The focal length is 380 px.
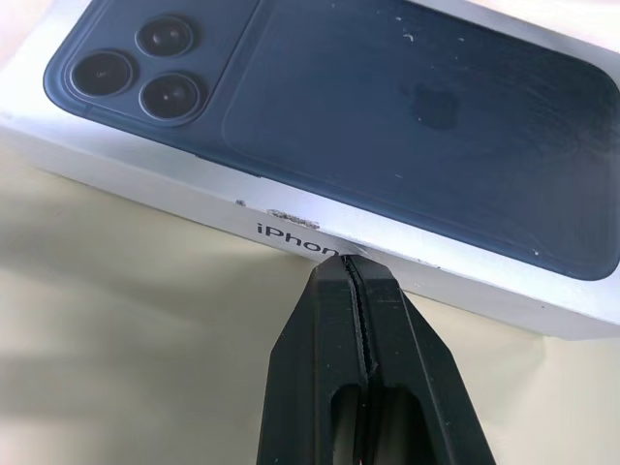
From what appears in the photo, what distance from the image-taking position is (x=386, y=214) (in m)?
0.089

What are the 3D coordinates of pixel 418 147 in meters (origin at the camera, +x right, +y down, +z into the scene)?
(0.027, -0.022, 0.096)

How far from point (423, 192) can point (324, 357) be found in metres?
0.051

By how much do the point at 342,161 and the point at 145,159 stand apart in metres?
0.046

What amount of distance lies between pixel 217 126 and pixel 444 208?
5.8 cm

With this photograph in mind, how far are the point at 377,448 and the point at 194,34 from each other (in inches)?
4.07

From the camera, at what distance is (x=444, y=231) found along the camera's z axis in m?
0.090

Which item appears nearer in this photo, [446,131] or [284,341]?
[284,341]

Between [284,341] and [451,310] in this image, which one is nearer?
[284,341]

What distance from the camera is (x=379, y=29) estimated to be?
108 millimetres

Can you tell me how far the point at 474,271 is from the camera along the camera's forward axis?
0.288ft

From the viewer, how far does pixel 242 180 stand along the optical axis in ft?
0.287

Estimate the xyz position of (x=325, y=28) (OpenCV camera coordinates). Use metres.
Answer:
(0.004, -0.057, 0.105)

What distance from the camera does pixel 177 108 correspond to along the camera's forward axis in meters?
0.091

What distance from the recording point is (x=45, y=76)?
9.0cm

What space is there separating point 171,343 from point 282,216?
0.047 meters

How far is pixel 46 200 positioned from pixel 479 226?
4.68 inches

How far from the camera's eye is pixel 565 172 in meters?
0.100

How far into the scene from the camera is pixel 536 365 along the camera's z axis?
0.376 feet

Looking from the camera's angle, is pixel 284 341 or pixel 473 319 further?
pixel 473 319

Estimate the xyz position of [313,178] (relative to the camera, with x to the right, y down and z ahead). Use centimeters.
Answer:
(0.1, -1.3, 9.0)
